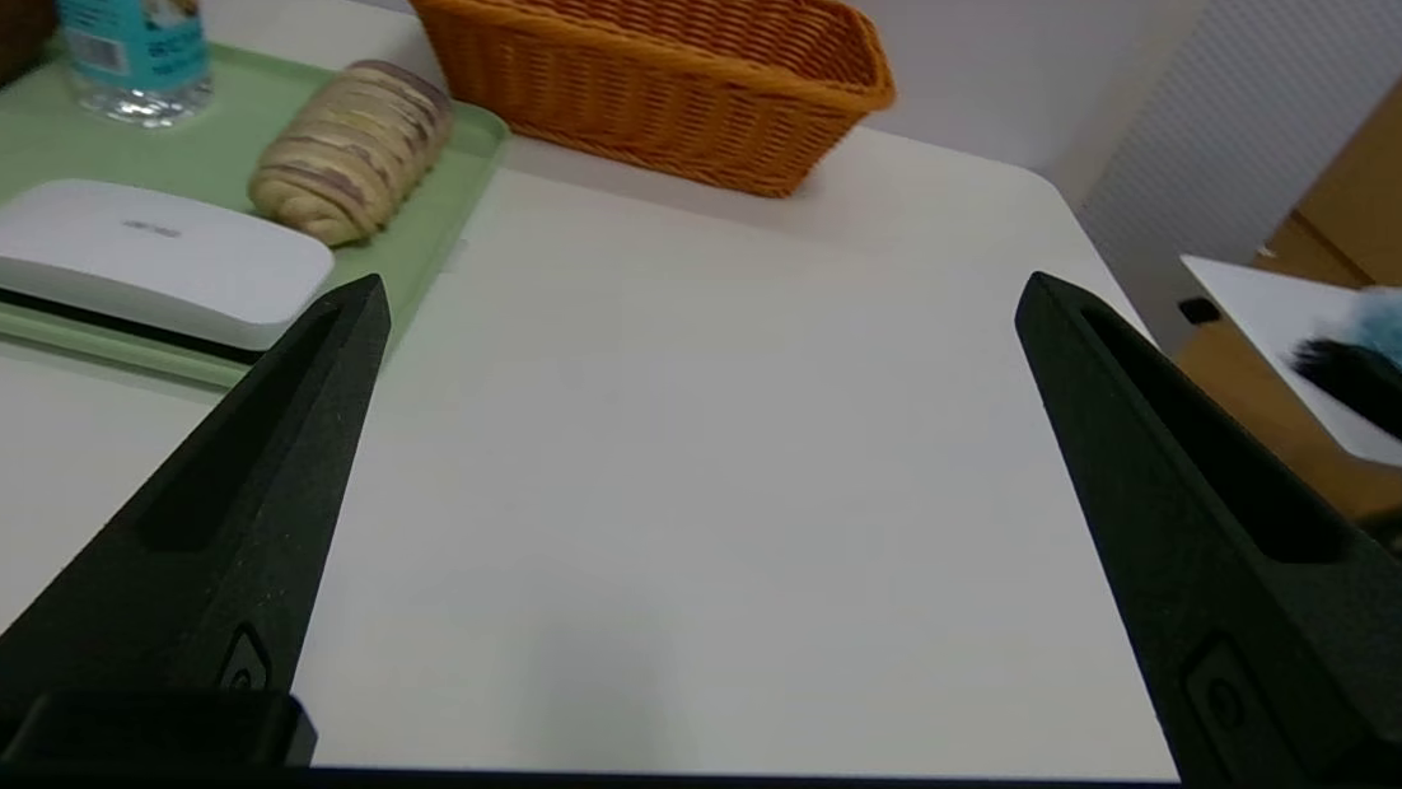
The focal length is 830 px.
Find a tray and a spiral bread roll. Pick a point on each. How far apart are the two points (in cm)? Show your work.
Tray: at (26, 138), depth ≈ 40.1 cm
Spiral bread roll: at (347, 160), depth ≈ 37.5 cm
Gap in the image plane ≈ 16.8 cm
Depth gap = 40.1 - 37.5 = 2.6 cm
Distance = √(gap in the image plane² + depth gap²) = √(16.8² + 2.6²) = 17.0 cm
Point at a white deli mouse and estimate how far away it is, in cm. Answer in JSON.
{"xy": [155, 258], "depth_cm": 30.8}
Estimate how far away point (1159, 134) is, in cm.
128.2
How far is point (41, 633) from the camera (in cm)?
6.8
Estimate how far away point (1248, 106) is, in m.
1.246
